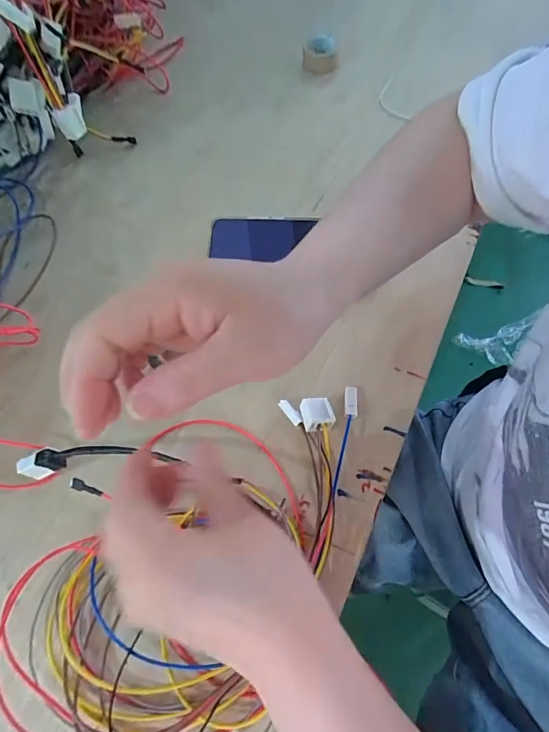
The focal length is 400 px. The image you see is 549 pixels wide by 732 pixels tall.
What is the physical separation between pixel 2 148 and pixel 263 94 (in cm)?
28.4

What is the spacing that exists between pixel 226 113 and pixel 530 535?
20.12 inches

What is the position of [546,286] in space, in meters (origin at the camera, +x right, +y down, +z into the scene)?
(0.819, -0.225, 1.134)

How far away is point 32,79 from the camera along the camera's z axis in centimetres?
46.1

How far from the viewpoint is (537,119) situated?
0.223 metres

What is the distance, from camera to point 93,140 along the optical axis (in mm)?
499

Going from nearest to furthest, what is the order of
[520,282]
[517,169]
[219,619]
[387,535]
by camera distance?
[219,619]
[517,169]
[387,535]
[520,282]

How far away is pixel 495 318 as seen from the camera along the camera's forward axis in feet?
3.914

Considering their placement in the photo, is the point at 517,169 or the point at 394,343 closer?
the point at 517,169

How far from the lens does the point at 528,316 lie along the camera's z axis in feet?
3.675

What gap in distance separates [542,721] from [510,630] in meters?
0.076

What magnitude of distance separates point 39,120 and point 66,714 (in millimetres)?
527

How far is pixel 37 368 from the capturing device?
393mm

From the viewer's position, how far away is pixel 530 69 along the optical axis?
0.811 feet

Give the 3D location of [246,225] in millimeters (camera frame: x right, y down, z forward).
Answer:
(-21, -132, 421)

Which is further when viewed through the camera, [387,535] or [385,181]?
[387,535]

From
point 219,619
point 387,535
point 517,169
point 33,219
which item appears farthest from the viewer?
point 33,219

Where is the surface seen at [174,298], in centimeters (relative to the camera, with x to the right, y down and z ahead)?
(-3.8, -2.5, 17.3)

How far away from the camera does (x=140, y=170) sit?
19.09 inches

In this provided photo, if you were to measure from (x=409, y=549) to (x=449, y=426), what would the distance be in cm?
15.5

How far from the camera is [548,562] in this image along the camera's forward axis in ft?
0.687

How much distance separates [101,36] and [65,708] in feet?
2.099

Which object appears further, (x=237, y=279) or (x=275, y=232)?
(x=275, y=232)
